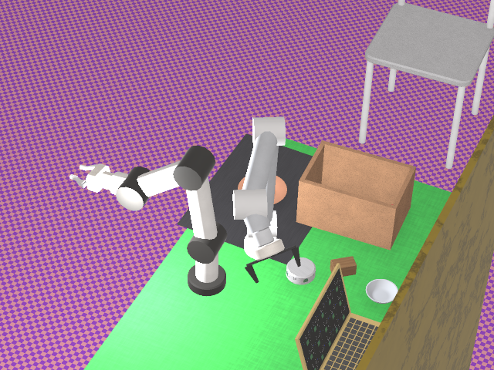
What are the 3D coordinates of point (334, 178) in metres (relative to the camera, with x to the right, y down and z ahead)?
(0.271, -0.020, 4.280)

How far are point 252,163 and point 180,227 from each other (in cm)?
184.5

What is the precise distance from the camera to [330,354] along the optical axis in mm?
3802

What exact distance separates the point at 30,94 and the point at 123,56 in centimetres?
47.3

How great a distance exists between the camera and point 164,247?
17.497 feet

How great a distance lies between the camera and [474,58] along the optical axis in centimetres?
549.9

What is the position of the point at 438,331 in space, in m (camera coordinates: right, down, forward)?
(0.534, 0.409, 3.854)

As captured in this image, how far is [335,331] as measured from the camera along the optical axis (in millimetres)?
3827

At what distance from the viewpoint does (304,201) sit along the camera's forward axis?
412.6 centimetres

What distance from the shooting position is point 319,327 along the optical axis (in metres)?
3.72

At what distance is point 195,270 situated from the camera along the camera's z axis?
12.998ft

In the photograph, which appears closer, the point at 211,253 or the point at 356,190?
the point at 211,253

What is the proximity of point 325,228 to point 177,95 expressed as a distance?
1.99 meters

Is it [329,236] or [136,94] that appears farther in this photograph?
[136,94]

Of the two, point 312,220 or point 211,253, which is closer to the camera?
point 211,253

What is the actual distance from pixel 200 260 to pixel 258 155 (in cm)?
42.3

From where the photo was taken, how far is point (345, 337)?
3848 mm

